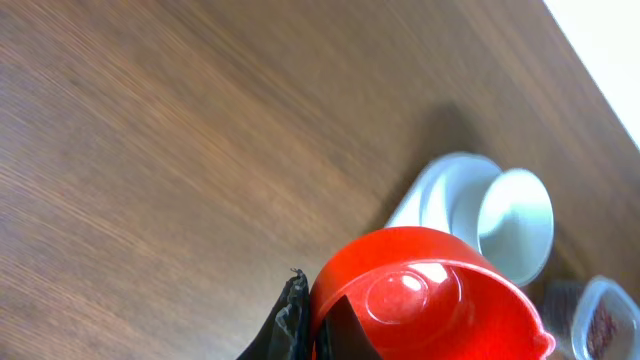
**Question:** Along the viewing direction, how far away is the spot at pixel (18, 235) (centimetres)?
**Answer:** 23.8

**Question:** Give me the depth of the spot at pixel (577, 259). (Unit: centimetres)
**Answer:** 53.6

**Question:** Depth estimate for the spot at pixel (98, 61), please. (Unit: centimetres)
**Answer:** 25.8

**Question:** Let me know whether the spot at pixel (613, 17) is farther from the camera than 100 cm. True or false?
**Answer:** False

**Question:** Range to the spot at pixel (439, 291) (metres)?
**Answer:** 0.110

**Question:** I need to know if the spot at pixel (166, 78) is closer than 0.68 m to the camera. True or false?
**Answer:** True

